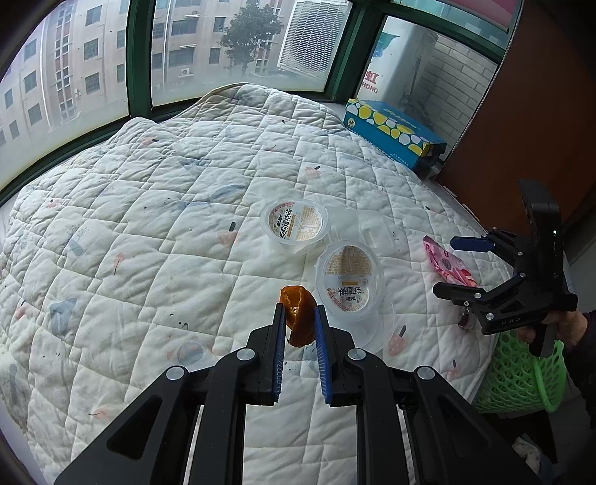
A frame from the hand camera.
> Find the real distance, not the image one, between the blue tissue box located at (395, 131) and the wrapper located at (449, 267). (in inches) Digits only.
12.4
> At what distance from the camera does the orange peel located at (298, 317) appear? (in inches) Digits only.
4.6
> From the camera, how far is the spot at (242, 319)? (in inches) Digits only.
7.5
> Between the blue tissue box located at (395, 131) and the wrapper located at (449, 267), what's closest to the camera?
wrapper
> Where along the depth axis is the white quilted cover located at (149, 209), counting from the camera? (in inches) Digits only.
9.3
